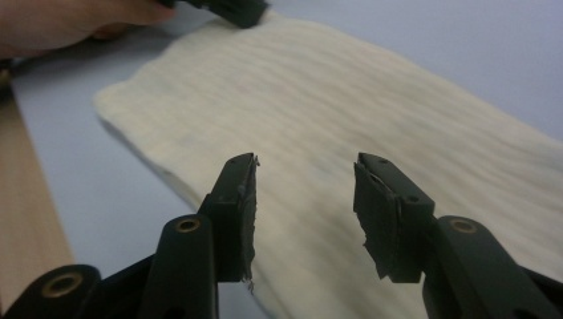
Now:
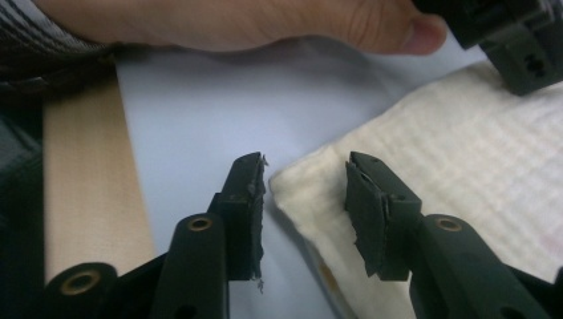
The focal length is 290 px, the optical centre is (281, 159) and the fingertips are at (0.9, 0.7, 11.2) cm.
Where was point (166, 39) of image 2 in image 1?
[22, 46]
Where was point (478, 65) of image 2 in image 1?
[217, 17]
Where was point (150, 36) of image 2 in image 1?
[14, 47]
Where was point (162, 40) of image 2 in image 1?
[21, 48]
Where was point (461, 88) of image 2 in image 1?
[204, 31]
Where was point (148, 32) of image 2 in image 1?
[10, 44]
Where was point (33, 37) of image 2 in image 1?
out of view
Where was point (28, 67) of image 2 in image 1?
out of view
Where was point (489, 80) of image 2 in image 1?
[224, 24]
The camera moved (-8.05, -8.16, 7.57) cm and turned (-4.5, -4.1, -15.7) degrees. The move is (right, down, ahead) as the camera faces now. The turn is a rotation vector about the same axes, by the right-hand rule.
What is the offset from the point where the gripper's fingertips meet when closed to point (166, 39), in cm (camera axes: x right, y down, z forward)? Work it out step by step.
Match in image 1: (22, 46)
Lens distortion: small
Without the rotation = (22, 46) rotated by (4.5, 4.1, 15.7) degrees = (89, -37)
Disparity in x = 89 - 166 = -77 px
Pixels from centre = 89 - 281 = -192 px
Depth = (focal length · move right - pixels from centre · move ahead) / disparity = (290 · (-8.05) - (-192) · 7.57) / (-77) = (-2334.5 - (-1453.44)) / (-77) = -881.06 / (-77) = 11.4 cm
Right of the camera = (x - centre x) · depth / focal length = (166 - 281) · 11.4 / 290 = -4.5 cm
Down from the camera = (y - centre y) · depth / focal length = (39 - 159) · 11.4 / 290 = -4.7 cm
Offset = (right, down, depth) - fingertips = (-4.5, -4.7, 11.4) - (0.9, 0.7, 11.2) = (-5.4, -5.4, 0.2) cm
Between the fingers? no
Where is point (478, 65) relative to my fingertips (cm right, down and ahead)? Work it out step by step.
Match in image 1: (217, 17)
Lens distortion: small
Without the rotation = (217, 17) rotated by (4.5, 4.1, 15.7) degrees = (281, -21)
Disparity in x = 281 - 478 = -197 px
Pixels from centre = 281 - 281 = 0 px
Depth = (focal length · move right - pixels from centre · move ahead) / disparity = (290 · (-8.05) - 0 · 7.57) / (-197) = (-2334.5 - 0) / (-197) = -2334.5 / (-197) = 11.9 cm
Right of the camera = (x - centre x) · depth / focal length = (478 - 281) · 11.9 / 290 = 8.1 cm
Down from the camera = (y - centre y) · depth / focal length = (65 - 159) · 11.9 / 290 = -3.9 cm
Offset = (right, down, depth) - fingertips = (8.1, -3.9, 11.9) - (0.9, 0.7, 11.2) = (7.2, -4.6, 0.7) cm
Between the fingers? no
